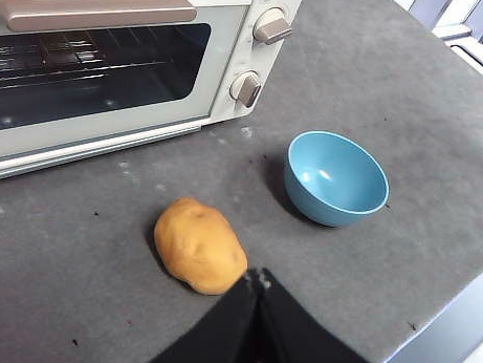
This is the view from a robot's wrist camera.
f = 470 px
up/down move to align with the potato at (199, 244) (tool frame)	5 inches down
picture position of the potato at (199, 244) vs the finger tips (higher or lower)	higher
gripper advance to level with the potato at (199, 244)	10 inches
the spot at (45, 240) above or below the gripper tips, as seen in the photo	above
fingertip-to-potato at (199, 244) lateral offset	2 inches left
